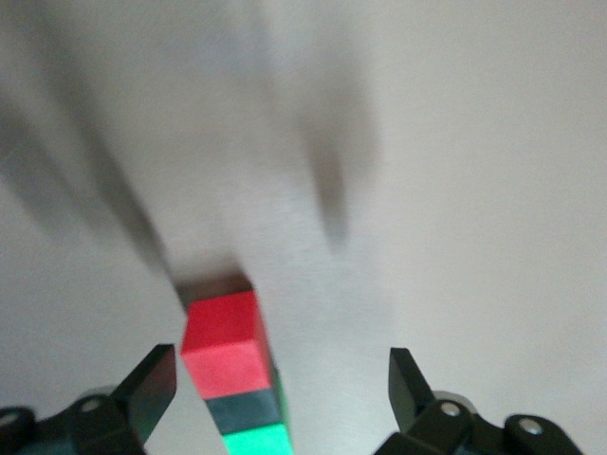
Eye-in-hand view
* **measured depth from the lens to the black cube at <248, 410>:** 16.6 cm
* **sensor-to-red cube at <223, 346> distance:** 14.8 cm
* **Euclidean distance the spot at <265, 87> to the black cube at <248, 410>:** 13.9 cm
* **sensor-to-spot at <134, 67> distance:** 12.7 cm
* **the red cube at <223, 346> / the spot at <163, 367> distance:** 2.3 cm
